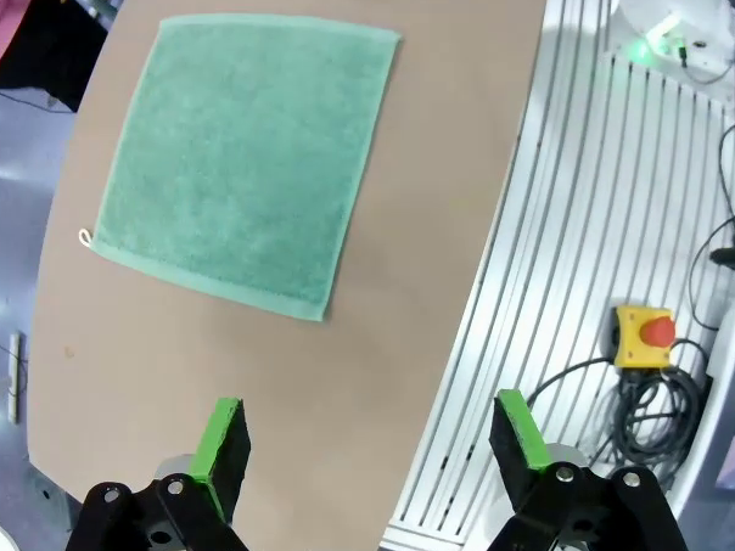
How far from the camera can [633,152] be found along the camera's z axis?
53.7cm

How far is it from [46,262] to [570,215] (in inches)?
29.86

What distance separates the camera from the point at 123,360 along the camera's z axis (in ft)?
1.690

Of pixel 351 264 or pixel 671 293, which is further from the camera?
pixel 671 293

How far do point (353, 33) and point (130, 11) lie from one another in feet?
1.195

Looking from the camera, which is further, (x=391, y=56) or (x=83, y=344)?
(x=83, y=344)

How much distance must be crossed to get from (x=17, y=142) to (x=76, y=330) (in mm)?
1876

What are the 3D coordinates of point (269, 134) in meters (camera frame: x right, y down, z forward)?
(-0.111, -0.160, 0.474)

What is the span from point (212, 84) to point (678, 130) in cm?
65.7

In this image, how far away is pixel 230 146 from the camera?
0.483 meters

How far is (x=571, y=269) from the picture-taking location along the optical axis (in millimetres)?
555

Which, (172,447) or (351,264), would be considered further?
(172,447)

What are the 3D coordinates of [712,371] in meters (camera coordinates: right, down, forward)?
(0.500, 0.137, 0.490)

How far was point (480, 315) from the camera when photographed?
1.879ft

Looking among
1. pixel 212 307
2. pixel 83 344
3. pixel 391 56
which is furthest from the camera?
pixel 83 344

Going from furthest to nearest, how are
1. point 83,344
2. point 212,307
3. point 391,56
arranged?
point 83,344 > point 212,307 > point 391,56

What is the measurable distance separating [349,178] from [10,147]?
7.265 ft

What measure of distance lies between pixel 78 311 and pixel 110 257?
0.333 feet

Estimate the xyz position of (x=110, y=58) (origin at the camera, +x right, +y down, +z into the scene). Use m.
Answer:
(-0.378, -0.320, 0.517)

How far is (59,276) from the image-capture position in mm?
535

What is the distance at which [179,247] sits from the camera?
496mm

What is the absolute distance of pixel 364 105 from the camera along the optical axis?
457 millimetres

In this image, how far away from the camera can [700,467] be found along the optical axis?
1.516 feet
